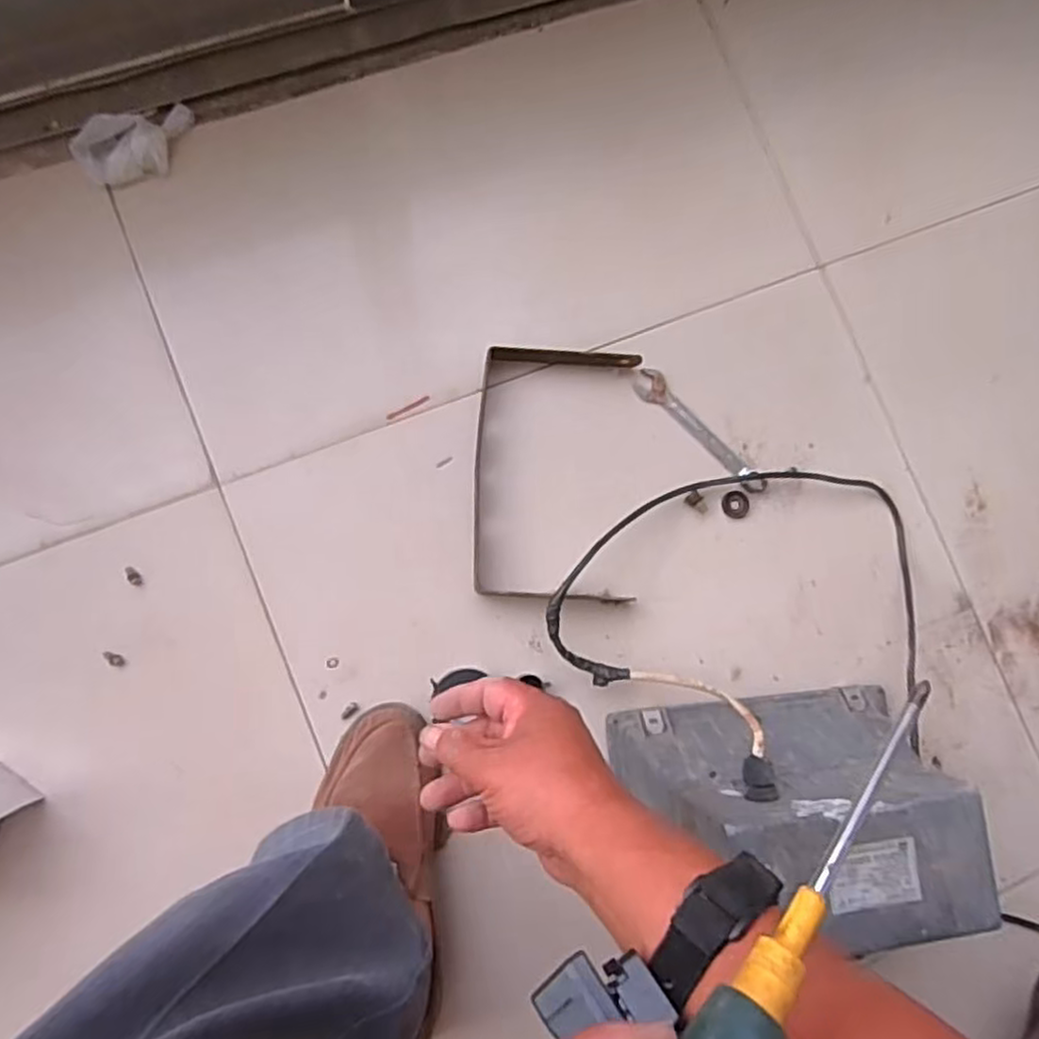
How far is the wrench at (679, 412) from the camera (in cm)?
66.7
